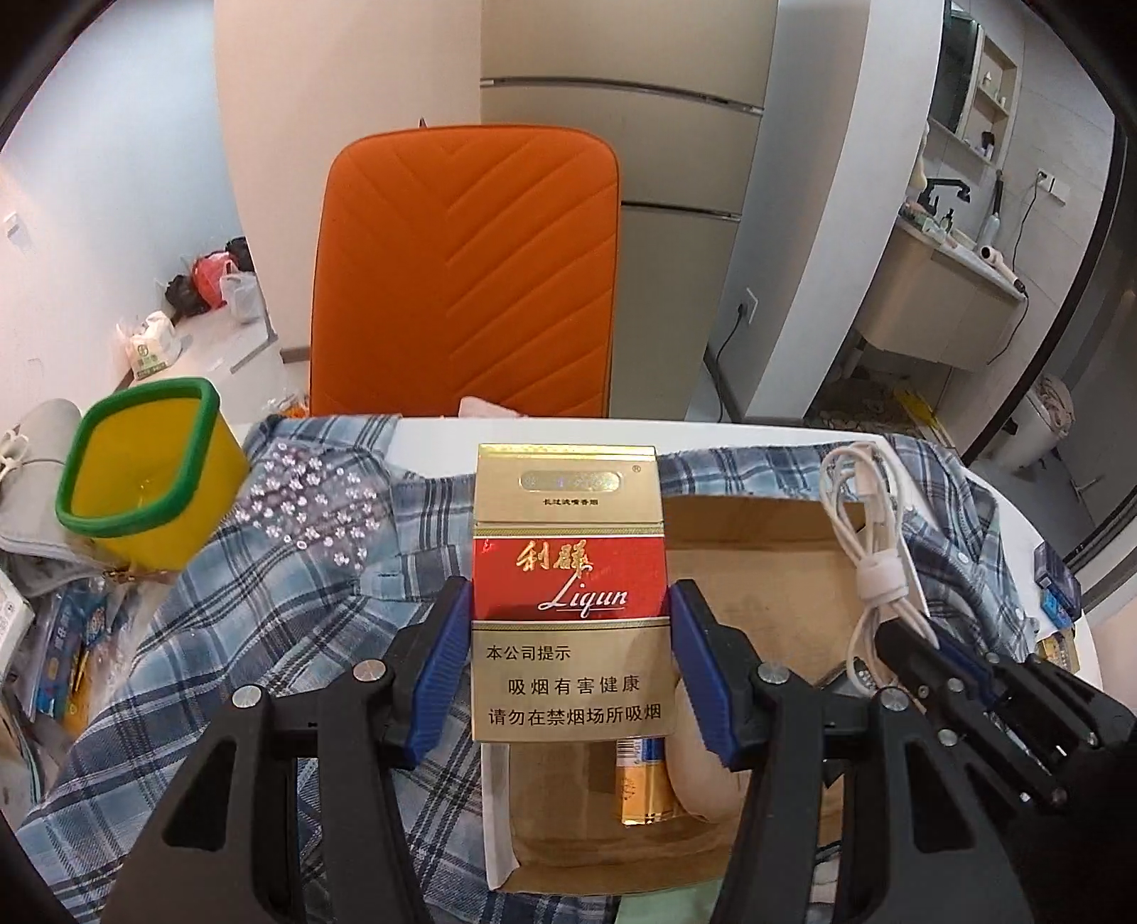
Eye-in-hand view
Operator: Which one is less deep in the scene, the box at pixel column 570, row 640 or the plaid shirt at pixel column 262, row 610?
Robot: the box
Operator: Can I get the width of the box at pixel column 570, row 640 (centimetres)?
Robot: about 5 centimetres
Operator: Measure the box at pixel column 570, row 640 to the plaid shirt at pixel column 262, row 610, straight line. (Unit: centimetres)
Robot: about 17 centimetres
